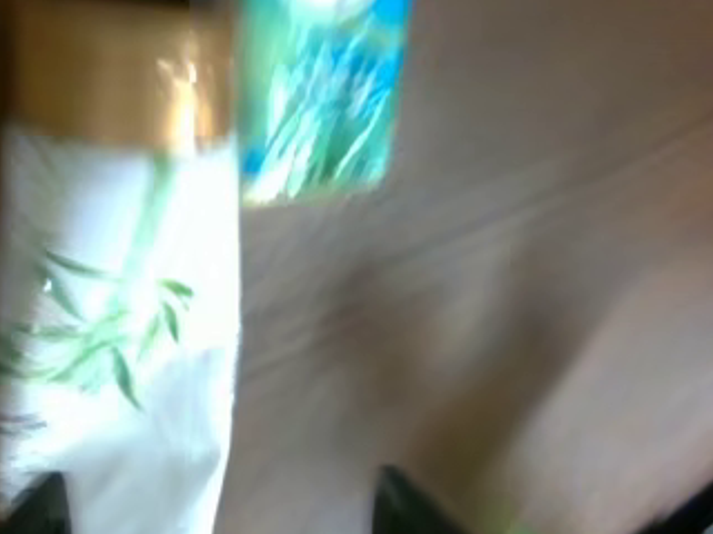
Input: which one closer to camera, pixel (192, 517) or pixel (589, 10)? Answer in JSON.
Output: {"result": "pixel (192, 517)"}
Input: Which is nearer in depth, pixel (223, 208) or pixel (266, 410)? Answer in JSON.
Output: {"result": "pixel (223, 208)"}
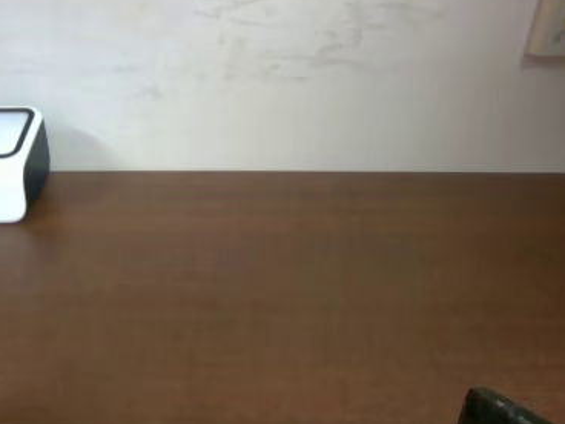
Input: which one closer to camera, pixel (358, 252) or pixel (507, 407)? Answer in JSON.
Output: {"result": "pixel (507, 407)"}
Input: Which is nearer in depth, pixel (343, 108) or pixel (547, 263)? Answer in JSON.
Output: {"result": "pixel (547, 263)"}
